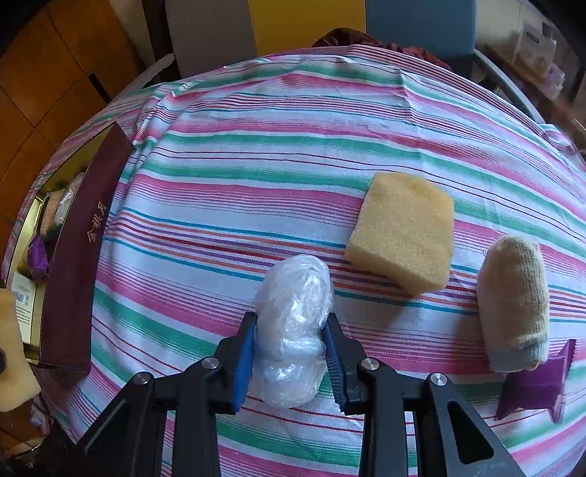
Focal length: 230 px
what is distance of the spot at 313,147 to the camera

Somewhere near 7.4 inches.

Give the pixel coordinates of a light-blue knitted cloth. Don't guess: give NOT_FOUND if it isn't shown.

NOT_FOUND

